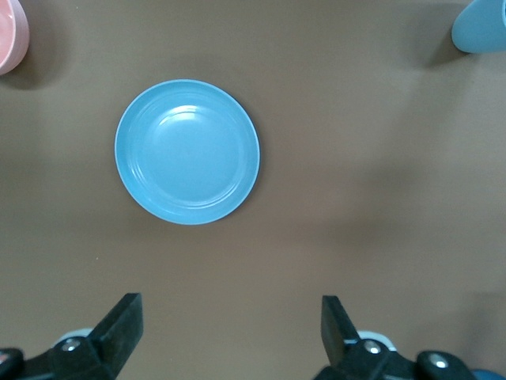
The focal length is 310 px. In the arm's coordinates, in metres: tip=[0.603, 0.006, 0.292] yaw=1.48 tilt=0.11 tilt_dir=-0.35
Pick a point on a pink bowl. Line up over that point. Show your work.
Pink bowl: pixel (14, 33)
Going straight down, the gripper lands at: (250, 191)
Gap right in the picture ≈ -0.274 m
Gap up in the picture ≈ 0.201 m
Picture right, in the arm's axes = (cos(yaw), sin(yaw)) = (cos(1.48), sin(1.48)) = (0.091, 0.996)
Picture up, in the arm's axes = (-sin(yaw), cos(yaw)) = (-0.996, 0.091)
Move = gap right × picture right + gap up × picture up = -0.274 × (0.091, 0.996) + 0.201 × (-0.996, 0.091) = (-0.225, -0.255) m
New position = tip + move = (0.603, 0.006) + (-0.225, -0.255) = (0.378, -0.249) m
Length of the move = √((-0.225)² + (-0.255)²) = 0.340 m
Lined up already (within 0.02 m)? 0.340 ≥ 0.02, so no
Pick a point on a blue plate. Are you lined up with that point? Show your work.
Blue plate: pixel (186, 148)
Going straight down, the gripper lands at: (250, 191)
Gap right in the picture ≈ -0.090 m
Gap up in the picture ≈ 0.060 m
Picture right, in the arm's axes = (cos(yaw), sin(yaw)) = (cos(1.48), sin(1.48)) = (0.091, 0.996)
Picture up, in the arm's axes = (-sin(yaw), cos(yaw)) = (-0.996, 0.091)
Move = gap right × picture right + gap up × picture up = -0.090 × (0.091, 0.996) + 0.060 × (-0.996, 0.091) = (-0.068, -0.084) m
New position = tip + move = (0.603, 0.006) + (-0.068, -0.084) = (0.535, -0.078) m
Length of the move = √((-0.068)² + (-0.084)²) = 0.108 m
Lined up (within 0.02 m)? 0.108 ≥ 0.02, so no
